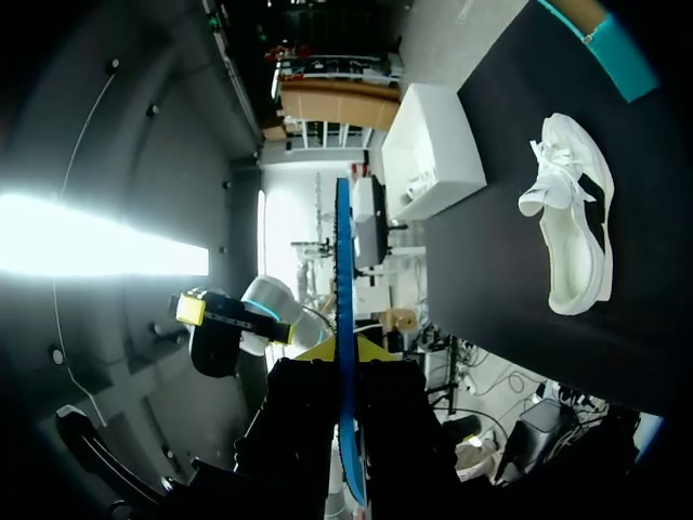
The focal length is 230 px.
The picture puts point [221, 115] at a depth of 3.19 m.
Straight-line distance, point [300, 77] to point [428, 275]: 3.33 m.
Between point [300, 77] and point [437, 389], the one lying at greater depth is point [300, 77].
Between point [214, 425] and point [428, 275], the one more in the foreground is point [428, 275].
